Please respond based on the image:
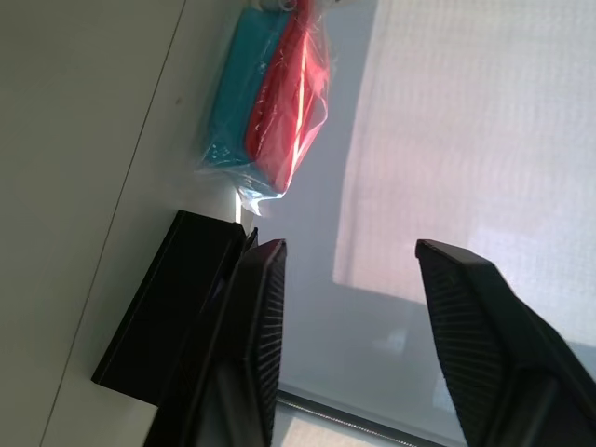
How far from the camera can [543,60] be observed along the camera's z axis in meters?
0.71

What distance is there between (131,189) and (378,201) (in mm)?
587

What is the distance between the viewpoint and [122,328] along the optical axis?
299 mm

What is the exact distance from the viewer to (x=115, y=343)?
0.961 feet

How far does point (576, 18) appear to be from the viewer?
0.70m

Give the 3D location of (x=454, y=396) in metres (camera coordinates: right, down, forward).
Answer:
(0.034, 0.037, 0.078)

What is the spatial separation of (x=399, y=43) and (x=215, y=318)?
2.646 feet

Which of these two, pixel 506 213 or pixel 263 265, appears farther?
pixel 506 213

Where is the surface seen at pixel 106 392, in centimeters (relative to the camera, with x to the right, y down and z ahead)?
(-15.9, 14.3, 30.6)

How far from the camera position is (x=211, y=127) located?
1.204ft

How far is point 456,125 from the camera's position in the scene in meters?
0.74

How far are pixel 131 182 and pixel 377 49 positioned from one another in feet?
2.10

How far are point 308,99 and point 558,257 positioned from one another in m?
0.62

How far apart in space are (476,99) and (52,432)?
0.82 m

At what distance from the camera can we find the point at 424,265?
9.7 cm

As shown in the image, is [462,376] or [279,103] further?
[279,103]

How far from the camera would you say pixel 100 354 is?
28.4 cm

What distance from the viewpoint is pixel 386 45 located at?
742mm

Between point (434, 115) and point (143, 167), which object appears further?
point (434, 115)

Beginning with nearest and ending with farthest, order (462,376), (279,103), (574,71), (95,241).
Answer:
(462,376) → (95,241) → (279,103) → (574,71)

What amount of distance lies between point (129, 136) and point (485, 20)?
29.90 inches

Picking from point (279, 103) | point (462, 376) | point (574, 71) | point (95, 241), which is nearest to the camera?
point (462, 376)

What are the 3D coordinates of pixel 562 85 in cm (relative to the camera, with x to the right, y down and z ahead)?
(51.7, -26.7, 70.6)
